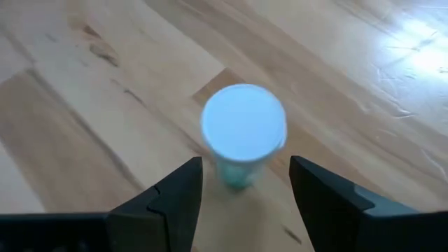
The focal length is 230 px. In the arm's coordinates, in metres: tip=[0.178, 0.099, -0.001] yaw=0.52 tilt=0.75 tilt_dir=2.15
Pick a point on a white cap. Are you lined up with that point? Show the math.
White cap: at (243, 131)
Spot straight below the gripper: (250, 164)
Gap right in the image ≈ -0.003 m
Gap up in the image ≈ 0.001 m
Image right, in the arm's axes = (cos(yaw), sin(yaw)) = (cos(0.52), sin(0.52)) = (0.868, 0.497)
Image up, in the arm's axes = (-sin(yaw), cos(yaw)) = (-0.497, 0.868)
Move = gap right × image right + gap up × image up = -0.003 × (0.868, 0.497) + 0.001 × (-0.497, 0.868) = (-0.003, -0.001) m
New position = tip + move = (0.178, 0.099) + (-0.003, -0.001) = (0.175, 0.098) m
Distance to move = √((-0.003)² + (-0.001)²) = 0.003 m
Lined up (within 0.02 m)? 0.003 < 0.02, so yes
